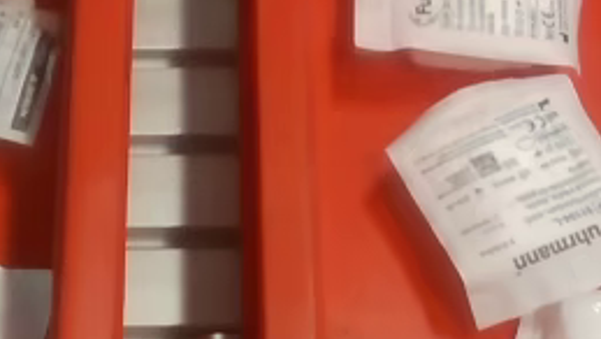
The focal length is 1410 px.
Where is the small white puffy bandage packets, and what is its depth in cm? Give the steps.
Pixel: (525, 193)
Endpoints: (473, 87), (583, 294)
Size in pixels = √((583 − 473)² + (294 − 87)²) = 234 px
True size ≈ 8.3 cm
Distance = focal length × true size ÷ size in pixels = 1410 × 8.3 ÷ 234 = 50.0 cm
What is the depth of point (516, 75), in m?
0.526
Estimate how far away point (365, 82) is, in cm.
53.6
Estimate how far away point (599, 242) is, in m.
0.473
